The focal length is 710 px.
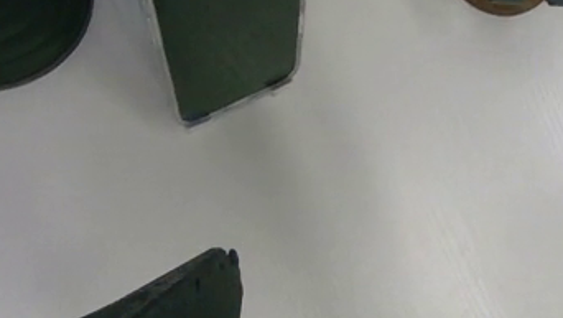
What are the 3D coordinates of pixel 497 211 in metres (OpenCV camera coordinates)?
(0.144, 0.035, 0.458)

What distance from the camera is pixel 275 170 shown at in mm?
436

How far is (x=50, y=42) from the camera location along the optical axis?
41.2 centimetres

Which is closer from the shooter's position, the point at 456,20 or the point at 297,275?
the point at 297,275

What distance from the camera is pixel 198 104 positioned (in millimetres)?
395

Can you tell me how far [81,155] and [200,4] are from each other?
138mm

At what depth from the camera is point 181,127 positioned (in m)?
0.429

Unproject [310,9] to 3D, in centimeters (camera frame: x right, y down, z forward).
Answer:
(1.9, -9.2, 44.7)

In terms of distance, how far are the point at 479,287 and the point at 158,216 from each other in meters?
0.203

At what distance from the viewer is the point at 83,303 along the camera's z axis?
413mm

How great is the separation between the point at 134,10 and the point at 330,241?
0.172 metres

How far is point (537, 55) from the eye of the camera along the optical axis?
472 mm

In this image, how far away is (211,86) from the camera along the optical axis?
38.7 cm

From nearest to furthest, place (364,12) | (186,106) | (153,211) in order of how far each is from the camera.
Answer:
(186,106) → (153,211) → (364,12)

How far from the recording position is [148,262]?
420mm

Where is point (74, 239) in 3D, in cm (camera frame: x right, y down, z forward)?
(-10.6, 4.3, 41.5)

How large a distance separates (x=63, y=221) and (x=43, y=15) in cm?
10.9

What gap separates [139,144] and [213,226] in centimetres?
6.1

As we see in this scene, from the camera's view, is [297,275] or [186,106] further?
[297,275]

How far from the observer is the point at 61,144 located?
41.8 centimetres

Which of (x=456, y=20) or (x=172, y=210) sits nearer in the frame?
(x=172, y=210)

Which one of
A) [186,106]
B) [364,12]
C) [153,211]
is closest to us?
[186,106]

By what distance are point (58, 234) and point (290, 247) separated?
12.3 cm
